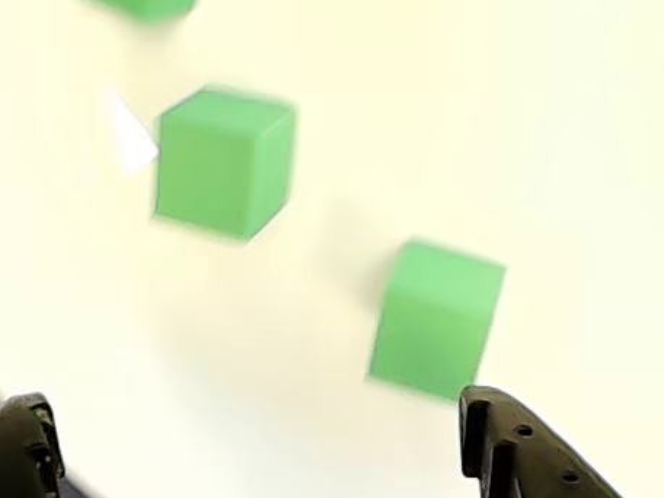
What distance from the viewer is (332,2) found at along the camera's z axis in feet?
0.522

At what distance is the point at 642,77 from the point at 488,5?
0.034m

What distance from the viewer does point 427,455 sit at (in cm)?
18.4

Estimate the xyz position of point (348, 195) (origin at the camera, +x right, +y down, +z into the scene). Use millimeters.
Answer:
(4, -12, 174)

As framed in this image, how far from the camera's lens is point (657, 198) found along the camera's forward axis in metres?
0.154

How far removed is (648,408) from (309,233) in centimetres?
8.9

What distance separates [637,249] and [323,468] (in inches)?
3.52

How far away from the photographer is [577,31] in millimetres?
146

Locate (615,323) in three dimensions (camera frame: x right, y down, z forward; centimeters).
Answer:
(6.2, 1.7, 16.7)

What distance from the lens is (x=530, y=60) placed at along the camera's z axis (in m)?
0.152

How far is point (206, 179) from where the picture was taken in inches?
5.84

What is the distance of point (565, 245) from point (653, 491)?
7.1 cm

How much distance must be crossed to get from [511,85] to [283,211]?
58mm

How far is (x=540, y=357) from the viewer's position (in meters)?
0.175

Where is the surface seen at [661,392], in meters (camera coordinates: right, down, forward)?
(0.076, 0.033, 0.169)

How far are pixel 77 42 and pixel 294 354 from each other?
91mm

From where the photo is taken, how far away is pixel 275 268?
185 millimetres

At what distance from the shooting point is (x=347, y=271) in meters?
0.181
